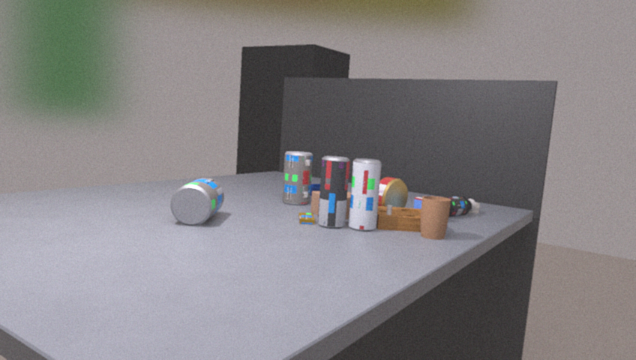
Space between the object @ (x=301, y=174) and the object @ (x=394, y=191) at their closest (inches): 6.3 inches
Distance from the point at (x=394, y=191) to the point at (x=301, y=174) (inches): 8.6 inches
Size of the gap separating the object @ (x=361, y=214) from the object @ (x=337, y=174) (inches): 0.3 inches
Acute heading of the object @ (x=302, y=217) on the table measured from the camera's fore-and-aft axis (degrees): 5 deg
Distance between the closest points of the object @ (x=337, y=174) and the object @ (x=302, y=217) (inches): 0.2 inches
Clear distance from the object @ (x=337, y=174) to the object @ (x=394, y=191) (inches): 5.1 inches
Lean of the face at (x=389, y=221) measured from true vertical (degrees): 0 deg
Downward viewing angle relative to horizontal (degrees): 7 deg
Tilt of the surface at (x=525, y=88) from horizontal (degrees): 90 deg
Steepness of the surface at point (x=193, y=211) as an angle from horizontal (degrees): 90 deg
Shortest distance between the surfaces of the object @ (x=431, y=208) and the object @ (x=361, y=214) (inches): 3.2 inches
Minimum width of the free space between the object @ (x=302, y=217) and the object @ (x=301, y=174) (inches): 5.1 inches
